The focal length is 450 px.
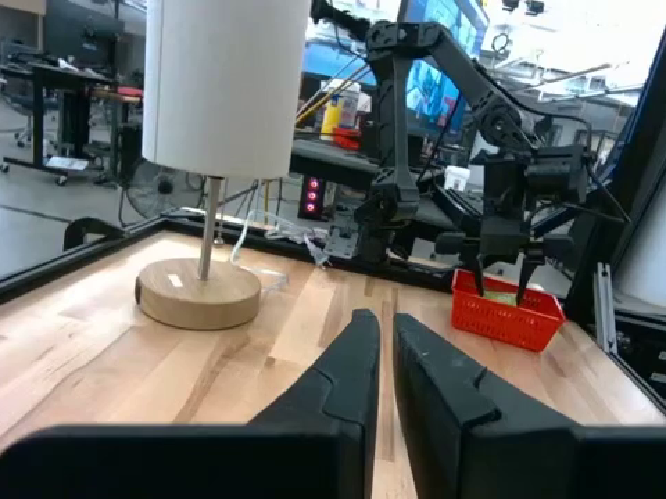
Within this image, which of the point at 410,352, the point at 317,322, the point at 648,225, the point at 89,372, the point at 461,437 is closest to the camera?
the point at 461,437

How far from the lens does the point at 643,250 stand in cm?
337.9

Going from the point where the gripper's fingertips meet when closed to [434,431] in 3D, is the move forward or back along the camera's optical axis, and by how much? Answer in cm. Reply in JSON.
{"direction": "back", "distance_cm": 3.6}

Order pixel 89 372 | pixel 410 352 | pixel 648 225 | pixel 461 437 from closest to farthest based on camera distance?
1. pixel 461 437
2. pixel 410 352
3. pixel 89 372
4. pixel 648 225

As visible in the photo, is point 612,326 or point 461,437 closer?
point 461,437

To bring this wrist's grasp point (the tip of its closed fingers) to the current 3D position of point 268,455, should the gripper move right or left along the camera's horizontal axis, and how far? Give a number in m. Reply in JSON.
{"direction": "left", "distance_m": 0.018}

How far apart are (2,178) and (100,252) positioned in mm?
3399

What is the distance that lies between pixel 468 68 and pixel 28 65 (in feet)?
11.59

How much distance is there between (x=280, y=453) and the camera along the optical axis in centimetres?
3.6

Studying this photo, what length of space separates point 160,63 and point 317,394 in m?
0.42

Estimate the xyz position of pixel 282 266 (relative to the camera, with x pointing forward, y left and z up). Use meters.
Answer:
(0.691, 0.077, -0.027)

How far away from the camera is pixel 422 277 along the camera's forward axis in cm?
72.1

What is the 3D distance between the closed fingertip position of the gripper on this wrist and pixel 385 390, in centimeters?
35.4

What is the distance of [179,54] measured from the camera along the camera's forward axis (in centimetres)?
40.3

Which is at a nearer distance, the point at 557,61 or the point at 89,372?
the point at 89,372

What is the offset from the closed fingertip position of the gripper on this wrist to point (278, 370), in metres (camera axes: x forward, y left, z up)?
(0.332, 0.067, -0.099)

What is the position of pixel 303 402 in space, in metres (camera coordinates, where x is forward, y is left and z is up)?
(0.065, 0.004, -0.022)

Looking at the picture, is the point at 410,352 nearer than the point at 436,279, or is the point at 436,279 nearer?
the point at 410,352

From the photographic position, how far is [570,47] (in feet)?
12.91

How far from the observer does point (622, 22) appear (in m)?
3.79

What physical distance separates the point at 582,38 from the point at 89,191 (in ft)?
14.10

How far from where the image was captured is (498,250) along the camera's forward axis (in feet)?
1.97

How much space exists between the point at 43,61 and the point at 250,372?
3.85m

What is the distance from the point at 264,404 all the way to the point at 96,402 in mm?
132

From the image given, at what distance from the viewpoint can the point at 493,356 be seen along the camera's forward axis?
0.54 meters

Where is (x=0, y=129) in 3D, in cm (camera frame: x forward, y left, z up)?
(408.5, 298.3, 107.8)

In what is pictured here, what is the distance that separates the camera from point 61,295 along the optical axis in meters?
0.50
